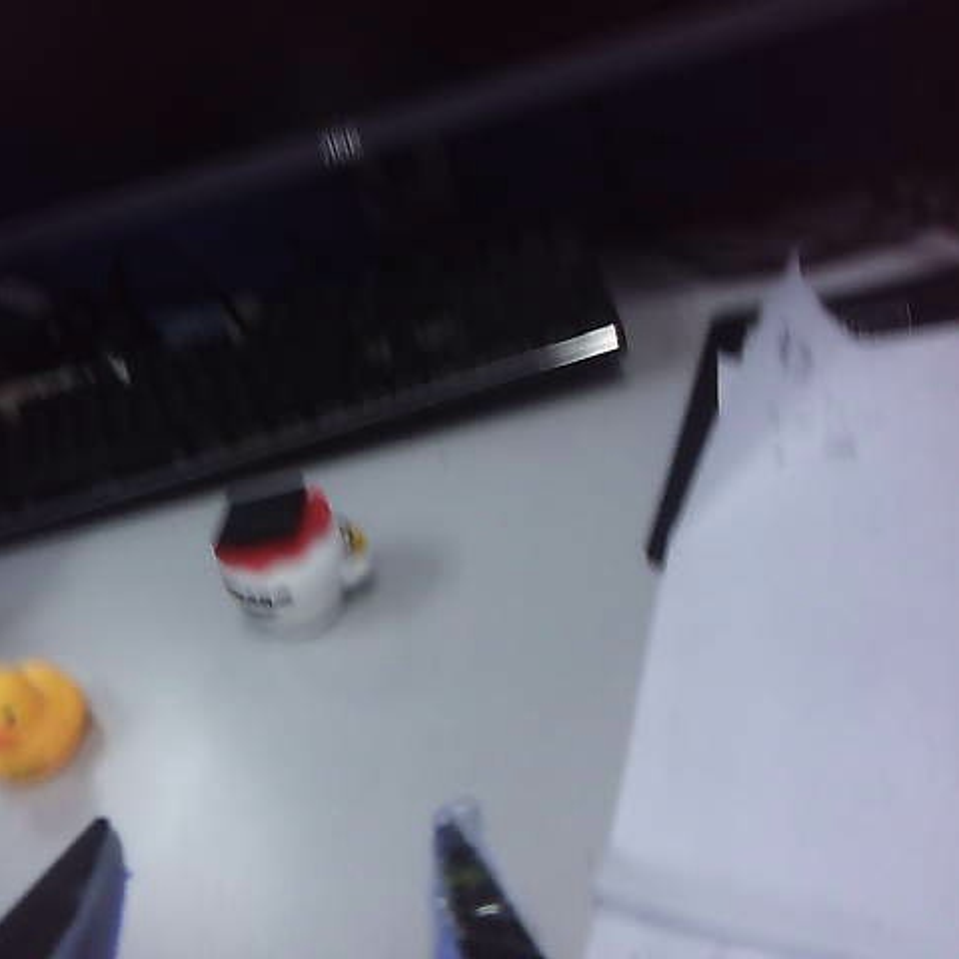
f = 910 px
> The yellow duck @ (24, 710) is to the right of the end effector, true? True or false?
False.
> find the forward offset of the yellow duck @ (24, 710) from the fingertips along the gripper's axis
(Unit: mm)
About 191 mm.
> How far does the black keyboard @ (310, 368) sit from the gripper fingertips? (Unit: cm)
About 43.5 cm.
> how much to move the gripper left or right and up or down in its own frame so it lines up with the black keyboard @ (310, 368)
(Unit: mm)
Left by 27 mm, down by 137 mm.
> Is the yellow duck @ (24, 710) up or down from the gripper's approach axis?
Down.
